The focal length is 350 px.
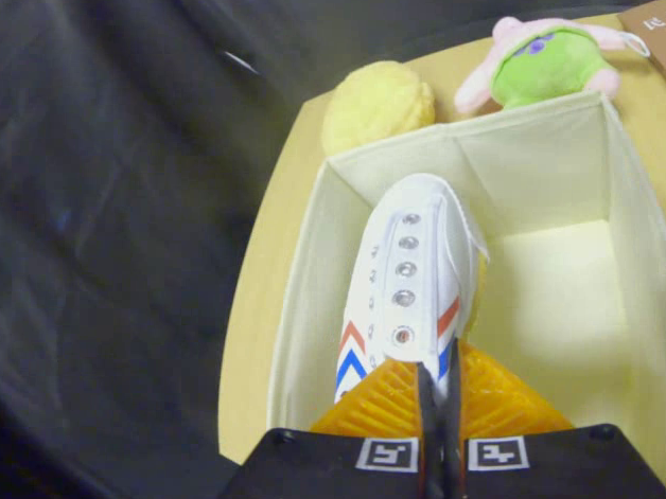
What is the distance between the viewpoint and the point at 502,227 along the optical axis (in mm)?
281

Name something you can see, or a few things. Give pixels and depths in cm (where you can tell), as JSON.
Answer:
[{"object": "storage box", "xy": [648, 242]}, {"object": "yellow plush ball", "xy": [374, 106], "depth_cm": 39.1}, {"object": "white canvas sneaker", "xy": [406, 273], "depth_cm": 14.9}]

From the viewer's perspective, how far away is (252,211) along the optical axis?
840 millimetres

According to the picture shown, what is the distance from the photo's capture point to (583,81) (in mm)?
234

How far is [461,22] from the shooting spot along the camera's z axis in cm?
56.5

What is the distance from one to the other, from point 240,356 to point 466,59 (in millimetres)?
653

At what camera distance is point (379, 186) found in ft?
0.862

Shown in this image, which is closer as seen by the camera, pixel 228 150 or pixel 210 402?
pixel 210 402

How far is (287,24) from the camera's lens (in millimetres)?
662

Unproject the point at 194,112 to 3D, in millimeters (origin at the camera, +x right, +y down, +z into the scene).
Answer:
(-345, -335, 706)

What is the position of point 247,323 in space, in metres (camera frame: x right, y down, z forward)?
(-0.138, 0.130, 0.521)

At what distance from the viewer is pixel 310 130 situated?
2.229 ft

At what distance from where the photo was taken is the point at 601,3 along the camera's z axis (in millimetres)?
378

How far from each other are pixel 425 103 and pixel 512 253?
239 millimetres

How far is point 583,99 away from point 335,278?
208 mm

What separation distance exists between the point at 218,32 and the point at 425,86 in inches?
25.60

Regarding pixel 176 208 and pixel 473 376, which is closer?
pixel 473 376

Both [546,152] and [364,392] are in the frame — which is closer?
[364,392]
